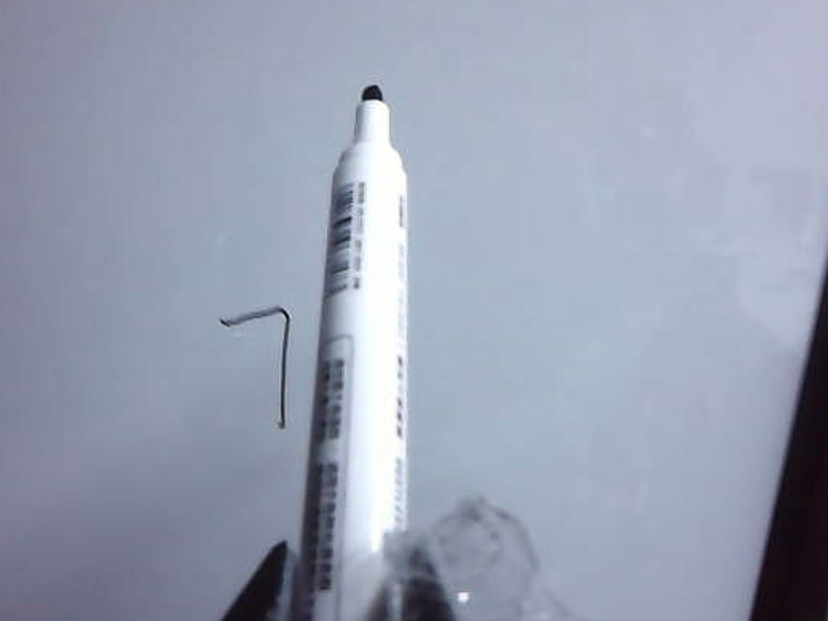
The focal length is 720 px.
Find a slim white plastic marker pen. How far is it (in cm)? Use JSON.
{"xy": [354, 502], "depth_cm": 9.5}
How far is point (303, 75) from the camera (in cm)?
45.9
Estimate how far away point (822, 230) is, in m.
0.40
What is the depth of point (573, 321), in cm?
44.1
